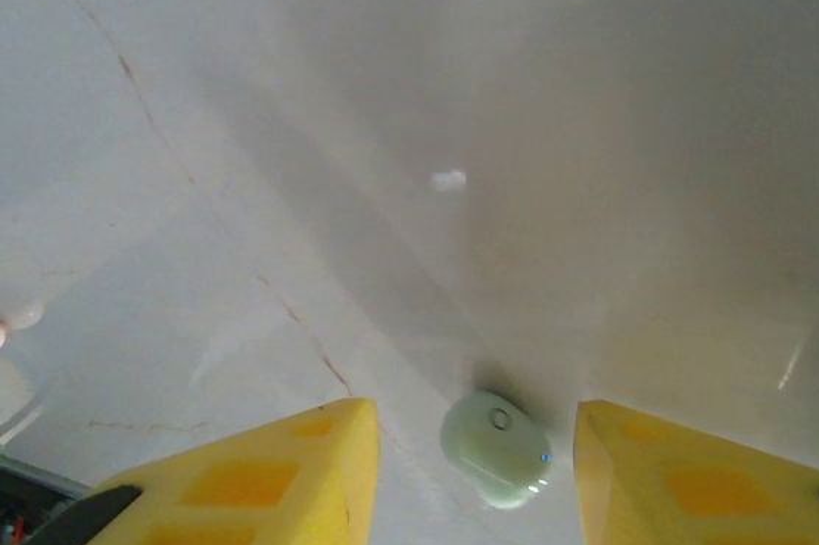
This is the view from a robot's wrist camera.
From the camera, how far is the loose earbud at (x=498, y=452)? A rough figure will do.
about 10 centimetres
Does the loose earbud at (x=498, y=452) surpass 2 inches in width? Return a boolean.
false
